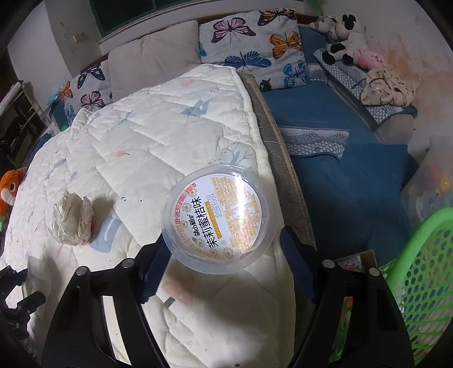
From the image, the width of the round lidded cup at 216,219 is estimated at 7 centimetres.
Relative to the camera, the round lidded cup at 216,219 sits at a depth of 11 centimetres.
